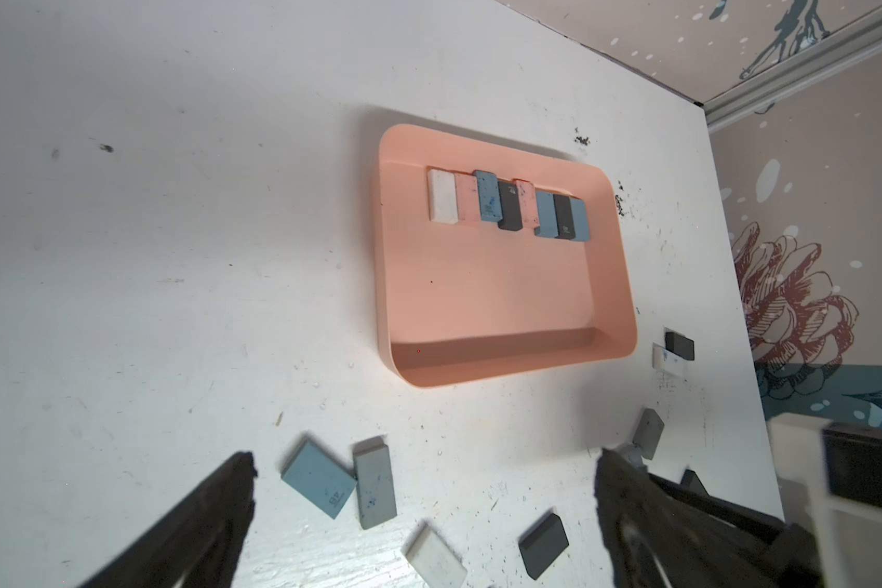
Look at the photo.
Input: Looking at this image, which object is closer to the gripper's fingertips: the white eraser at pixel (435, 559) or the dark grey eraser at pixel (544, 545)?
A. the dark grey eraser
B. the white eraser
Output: B
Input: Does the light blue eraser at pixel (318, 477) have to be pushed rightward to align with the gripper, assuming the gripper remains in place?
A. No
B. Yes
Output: B
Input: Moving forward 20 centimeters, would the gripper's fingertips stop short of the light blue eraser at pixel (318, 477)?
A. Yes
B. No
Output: B
